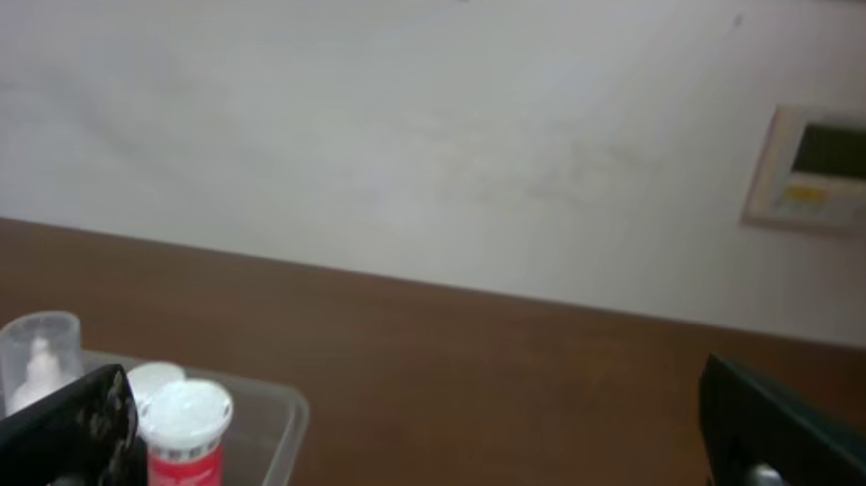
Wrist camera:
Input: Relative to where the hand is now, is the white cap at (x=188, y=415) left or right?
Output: left
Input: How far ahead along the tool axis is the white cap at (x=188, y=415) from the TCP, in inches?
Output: 3.2
